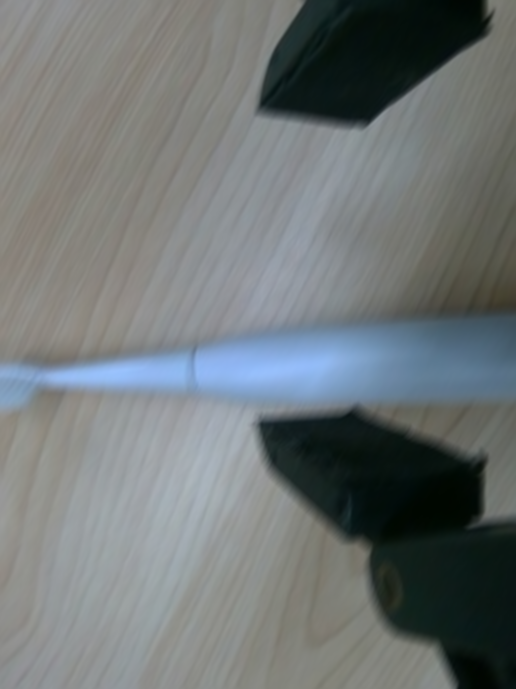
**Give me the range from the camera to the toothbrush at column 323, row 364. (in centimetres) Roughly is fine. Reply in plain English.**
It's roughly 14 cm from the lens.

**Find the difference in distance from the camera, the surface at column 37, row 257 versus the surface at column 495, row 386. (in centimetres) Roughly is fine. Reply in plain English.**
About 5 cm.

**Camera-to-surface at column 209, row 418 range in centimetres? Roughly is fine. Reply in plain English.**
17 cm, roughly.

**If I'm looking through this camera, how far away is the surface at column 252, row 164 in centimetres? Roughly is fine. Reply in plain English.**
I'd estimate 16 cm.

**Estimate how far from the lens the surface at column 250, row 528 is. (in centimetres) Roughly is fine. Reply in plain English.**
Roughly 16 cm.

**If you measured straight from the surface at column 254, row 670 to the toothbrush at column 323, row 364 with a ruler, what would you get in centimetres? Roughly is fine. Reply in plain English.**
11 cm or so.

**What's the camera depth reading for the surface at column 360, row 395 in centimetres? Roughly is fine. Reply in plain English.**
Around 14 cm.

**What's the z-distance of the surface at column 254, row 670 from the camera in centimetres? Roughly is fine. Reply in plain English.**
Estimated at 16 cm.

